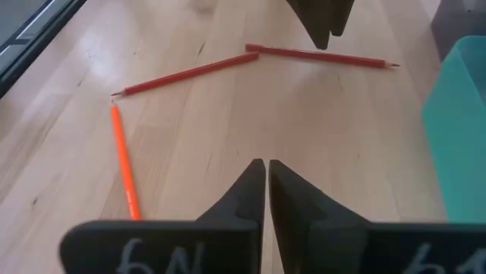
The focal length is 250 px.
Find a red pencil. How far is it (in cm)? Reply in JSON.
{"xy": [250, 56], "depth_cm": 29.6}
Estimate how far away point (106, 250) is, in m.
0.03
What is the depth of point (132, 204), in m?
0.20
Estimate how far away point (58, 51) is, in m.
0.34
